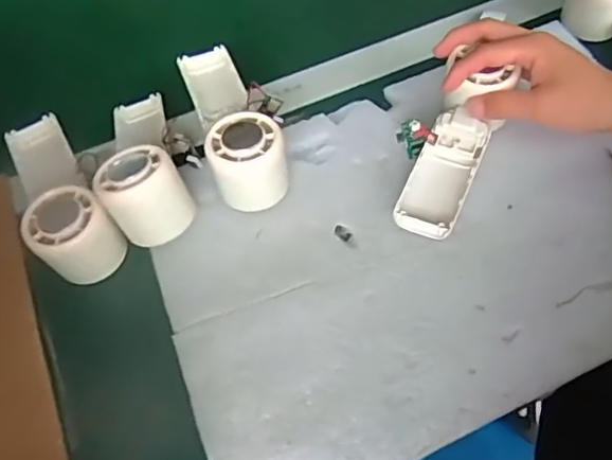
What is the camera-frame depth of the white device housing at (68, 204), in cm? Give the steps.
Edges: (11, 130), (99, 282)
True size across the line of sight ≈ 13.5 cm
Size in pixels = sqrt((99 - 11)^2 + (282 - 130)^2) = 176 px
Focal length ≈ 610 px
Depth = focal length * true size / size in pixels = 610 * 13.5 / 176 = 46.8 cm
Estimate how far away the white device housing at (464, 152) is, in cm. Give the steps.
Edges: (498, 67), (421, 236)
True size across the line of sight ≈ 13.8 cm
Size in pixels = sqrt((498 - 421)^2 + (236 - 67)^2) = 186 px
Depth = focal length * true size / size in pixels = 610 * 13.8 / 186 = 45.3 cm
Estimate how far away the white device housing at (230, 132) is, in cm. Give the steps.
Edges: (214, 46), (265, 209)
True size across the line of sight ≈ 13.7 cm
Size in pixels = sqrt((265 - 214)^2 + (209 - 46)^2) = 171 px
Depth = focal length * true size / size in pixels = 610 * 13.7 / 171 = 48.9 cm
